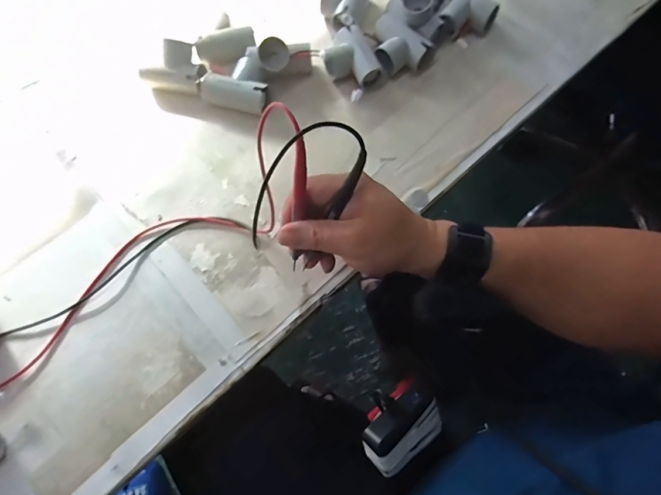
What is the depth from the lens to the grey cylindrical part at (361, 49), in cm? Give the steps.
Edges: (342, 27), (373, 82)
Actual size across the view ≈ 7.5 cm
Size in pixels = √((373 - 342)² + (82 - 27)²) = 63 px
Focal length ≈ 390 px
Distance from the camera = focal length × actual size / size in pixels = 390 × 7.5 / 63 = 46.4 cm
